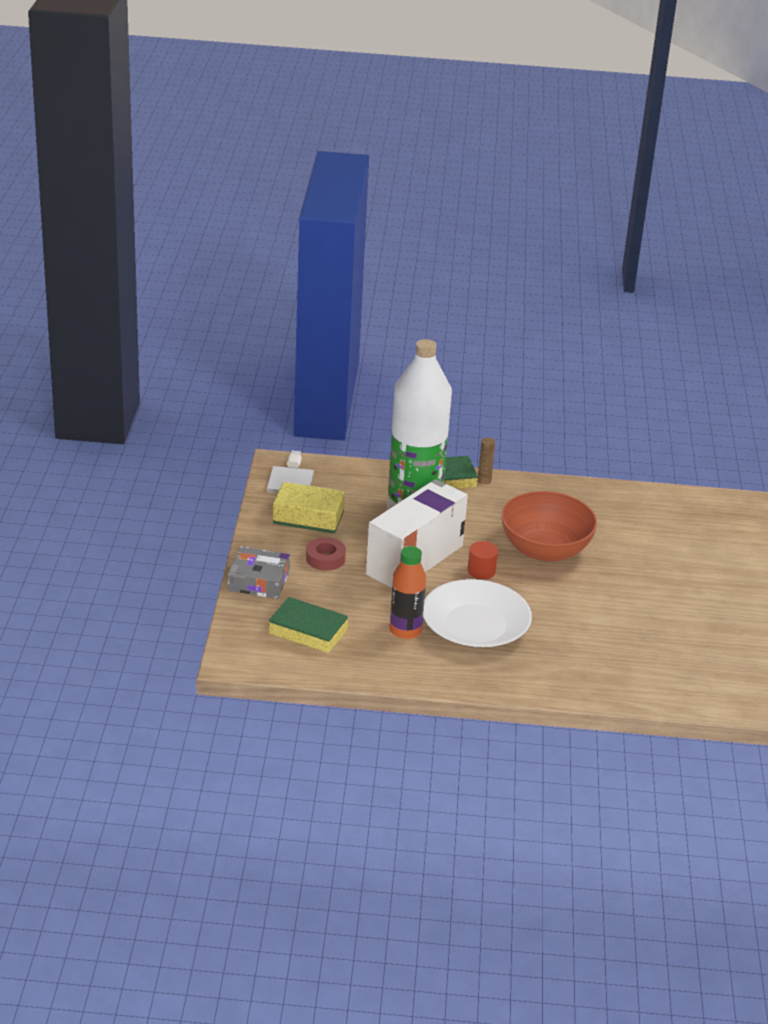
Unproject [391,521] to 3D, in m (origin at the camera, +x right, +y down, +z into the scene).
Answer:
(0.011, 0.014, 2.643)

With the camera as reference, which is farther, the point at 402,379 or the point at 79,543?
the point at 79,543

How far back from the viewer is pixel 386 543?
263.3 centimetres

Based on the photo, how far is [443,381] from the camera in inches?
105.63

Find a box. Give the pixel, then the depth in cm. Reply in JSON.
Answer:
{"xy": [259, 572], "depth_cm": 262.8}

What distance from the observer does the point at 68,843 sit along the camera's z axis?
335.1cm

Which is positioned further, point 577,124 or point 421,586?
point 577,124

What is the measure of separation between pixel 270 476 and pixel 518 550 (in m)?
0.432

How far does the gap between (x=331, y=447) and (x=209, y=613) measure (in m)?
0.762

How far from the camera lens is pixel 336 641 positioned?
2547 mm

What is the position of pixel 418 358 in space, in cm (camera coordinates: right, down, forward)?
(5.2, -23.2, 266.2)

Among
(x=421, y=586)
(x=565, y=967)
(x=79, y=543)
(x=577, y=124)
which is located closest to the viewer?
(x=421, y=586)

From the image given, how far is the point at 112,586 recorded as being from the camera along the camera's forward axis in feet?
13.195

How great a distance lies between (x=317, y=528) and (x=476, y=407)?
6.685 feet

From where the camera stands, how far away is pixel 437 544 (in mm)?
2702

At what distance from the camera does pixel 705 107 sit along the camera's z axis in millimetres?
6674

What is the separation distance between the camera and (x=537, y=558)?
2.718m

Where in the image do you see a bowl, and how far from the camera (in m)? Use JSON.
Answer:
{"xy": [548, 525], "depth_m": 2.809}

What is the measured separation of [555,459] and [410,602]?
209.1cm
